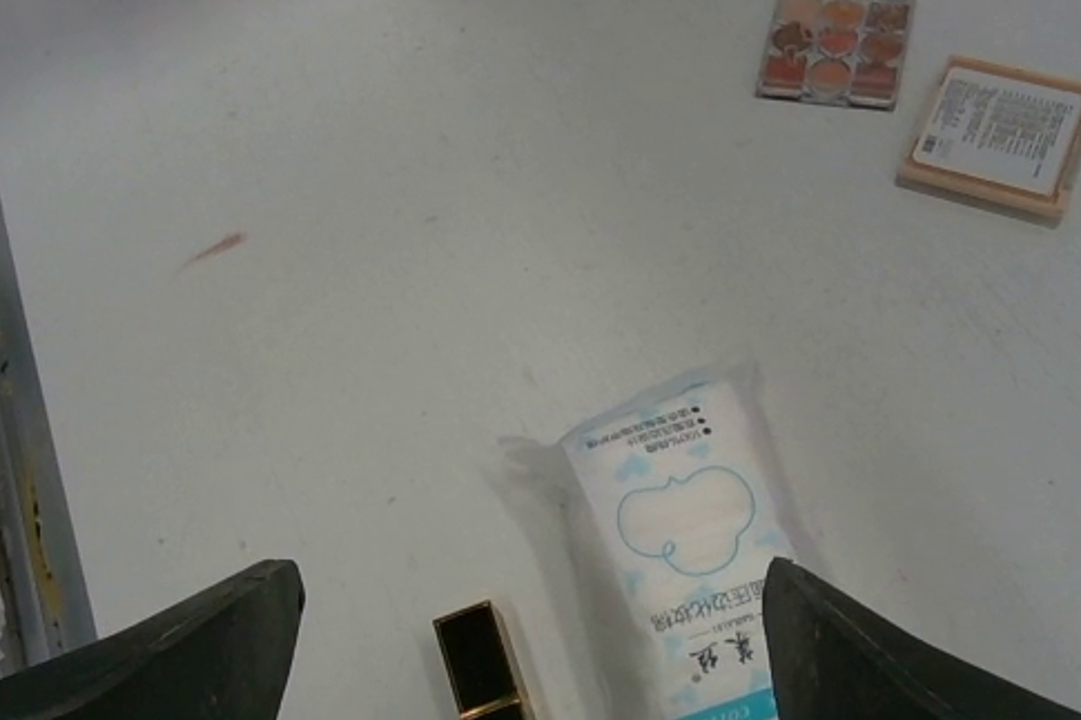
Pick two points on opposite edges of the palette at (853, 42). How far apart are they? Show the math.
Physical size ≈ 6.4 cm
Endpoints: (770, 32), (904, 49)
Apparent size = √((904 − 770)² + (49 − 32)²) = 135 px
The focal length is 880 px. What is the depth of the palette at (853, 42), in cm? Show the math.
Distance from the camera = focal length × physical size ÷ apparent size = 880 × 6.4 ÷ 135 = 41.7 cm
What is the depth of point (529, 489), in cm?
35.7
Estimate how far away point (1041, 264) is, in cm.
36.3
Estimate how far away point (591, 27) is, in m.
0.452
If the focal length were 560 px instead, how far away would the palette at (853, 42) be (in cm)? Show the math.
Distance from the camera = focal length × physical size ÷ apparent size = 560 × 6.4 ÷ 135 = 26.5 cm
